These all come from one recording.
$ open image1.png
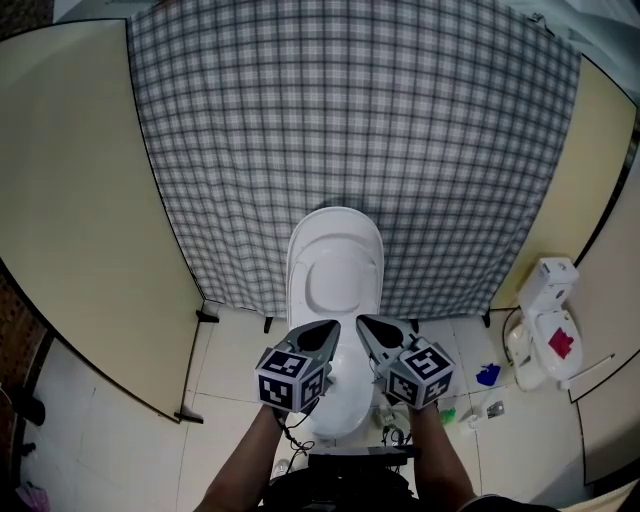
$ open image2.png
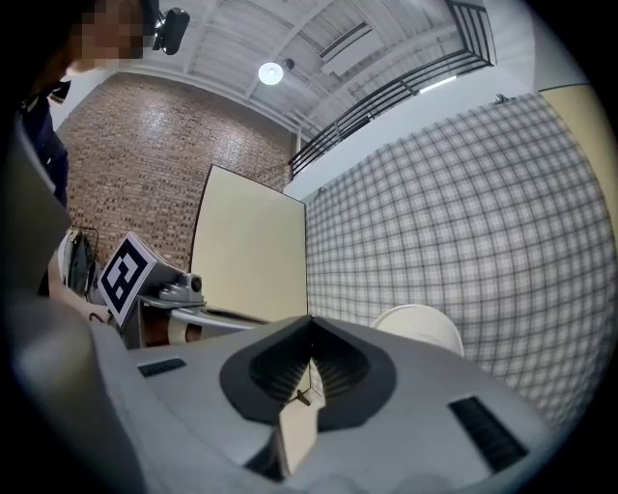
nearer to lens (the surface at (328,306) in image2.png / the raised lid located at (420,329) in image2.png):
the raised lid located at (420,329) in image2.png
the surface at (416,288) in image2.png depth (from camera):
0.530 m
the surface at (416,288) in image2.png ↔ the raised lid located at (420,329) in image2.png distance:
0.239 m
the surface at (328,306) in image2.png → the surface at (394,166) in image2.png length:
0.959 m
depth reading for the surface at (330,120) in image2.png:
3.011 m
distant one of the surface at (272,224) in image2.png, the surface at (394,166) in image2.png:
the surface at (272,224) in image2.png
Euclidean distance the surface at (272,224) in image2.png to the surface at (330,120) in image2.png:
3.688 m
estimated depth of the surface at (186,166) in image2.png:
1.631 m
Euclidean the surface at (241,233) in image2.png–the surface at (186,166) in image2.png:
1.945 m
